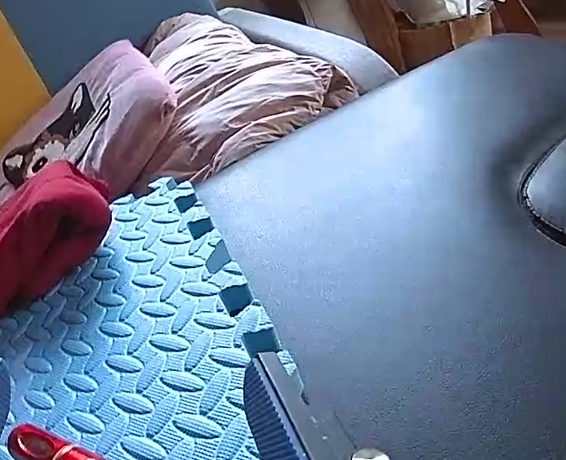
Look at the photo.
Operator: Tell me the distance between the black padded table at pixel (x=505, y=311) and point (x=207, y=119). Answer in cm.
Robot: Around 40.8cm.
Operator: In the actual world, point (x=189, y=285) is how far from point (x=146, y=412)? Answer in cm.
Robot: Around 10.3cm.
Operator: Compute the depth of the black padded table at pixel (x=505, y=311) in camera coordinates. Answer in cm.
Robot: Around 27.7cm.
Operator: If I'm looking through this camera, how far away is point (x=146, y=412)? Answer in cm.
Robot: Around 26.6cm.
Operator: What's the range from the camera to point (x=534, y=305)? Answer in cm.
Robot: Around 27.7cm.
